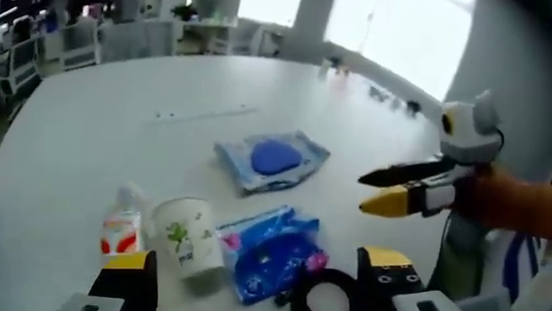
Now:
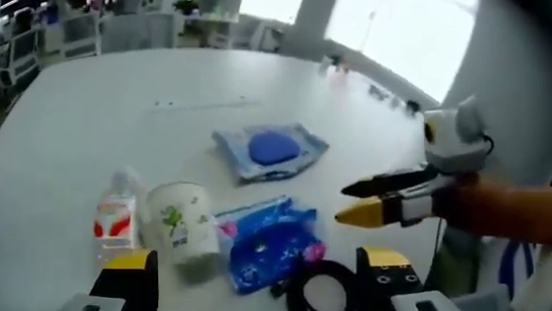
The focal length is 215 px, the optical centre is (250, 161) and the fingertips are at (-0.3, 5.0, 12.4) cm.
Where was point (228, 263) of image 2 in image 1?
[233, 275]
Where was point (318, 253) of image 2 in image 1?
[321, 263]
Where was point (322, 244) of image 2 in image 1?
[325, 254]
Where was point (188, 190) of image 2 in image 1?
[192, 206]
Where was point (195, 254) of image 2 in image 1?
[201, 269]
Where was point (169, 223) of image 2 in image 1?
[174, 239]
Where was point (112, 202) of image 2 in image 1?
[118, 219]
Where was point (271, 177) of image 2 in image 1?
[273, 187]
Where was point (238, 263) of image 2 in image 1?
[243, 274]
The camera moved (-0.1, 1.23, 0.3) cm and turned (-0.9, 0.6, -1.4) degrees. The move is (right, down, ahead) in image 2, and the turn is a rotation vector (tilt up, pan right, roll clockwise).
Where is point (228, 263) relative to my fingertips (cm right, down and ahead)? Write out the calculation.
Same point in image 1: (233, 275)
Lens distortion: too large to triangulate
Estimated depth ≈ 21.5 cm
Right of the camera ≈ -2.4 cm
Down from the camera ≈ 11.1 cm
Offset = (right, down, depth) - fingertips = (-2.4, 11.1, 21.5) - (-0.3, 5.0, 12.4) = (-2.1, 6.1, 9.1) cm
Between the fingers? no
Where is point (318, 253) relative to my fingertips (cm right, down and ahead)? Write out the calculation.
Same point in image 1: (321, 263)
Lens distortion: too large to triangulate
Estimated depth ≈ 24.7 cm
Right of the camera ≈ 8.7 cm
Down from the camera ≈ 11.8 cm
Offset = (right, down, depth) - fingertips = (8.7, 11.8, 24.7) - (-0.3, 5.0, 12.4) = (9.0, 6.8, 12.3) cm
Between the fingers? no
